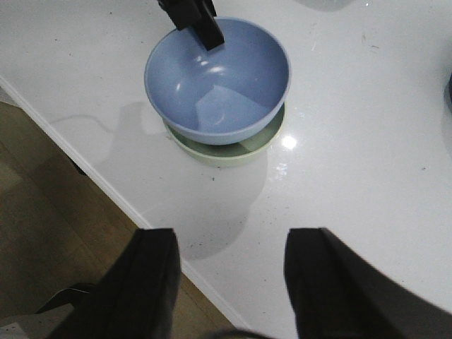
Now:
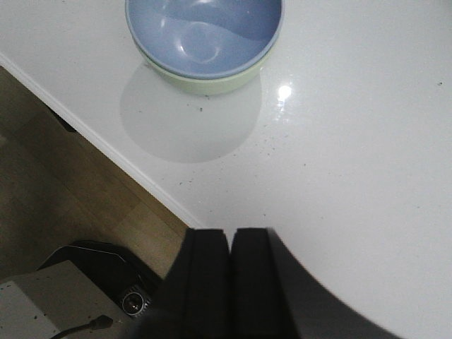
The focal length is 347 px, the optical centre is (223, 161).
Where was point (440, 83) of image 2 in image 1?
[423, 168]
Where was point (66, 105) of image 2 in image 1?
[96, 169]
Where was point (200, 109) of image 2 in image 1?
[213, 179]
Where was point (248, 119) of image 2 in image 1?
[254, 190]
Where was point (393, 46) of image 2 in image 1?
[383, 132]
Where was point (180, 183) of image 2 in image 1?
[191, 246]
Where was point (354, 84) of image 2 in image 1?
[348, 164]
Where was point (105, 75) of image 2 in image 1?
[132, 144]
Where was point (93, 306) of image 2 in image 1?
out of view
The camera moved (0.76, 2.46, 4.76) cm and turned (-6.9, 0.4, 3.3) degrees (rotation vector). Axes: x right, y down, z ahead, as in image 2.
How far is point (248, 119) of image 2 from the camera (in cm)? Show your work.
In image 1: (254, 190)
Lens distortion: small
Without the rotation = (254, 190) rotated by (6.9, -0.4, -3.3) degrees = (252, 146)
Shift in y = 146 - 119 = 27 px
Pixels from centre = 146 - 161 = -15 px
Depth = (focal length * move down - pixels from centre * move ahead) / shift = (347 * 2.46 - (-15) * 4.76) / 27 = (853.62 - (-71.4)) / 27 = 925.02 / 27 = 34.3 cm
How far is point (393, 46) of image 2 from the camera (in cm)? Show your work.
In image 1: (383, 132)
Lens distortion: small
Without the rotation = (383, 132) rotated by (6.9, -0.4, -3.3) degrees = (380, 80)
Shift in y = 80 - 46 = 34 px
Pixels from centre = 80 - 161 = -81 px
Depth = (focal length * move down - pixels from centre * move ahead) / shift = (347 * 2.46 - (-81) * 4.76) / 34 = (853.62 - (-385.56)) / 34 = 1239.18 / 34 = 36.4 cm
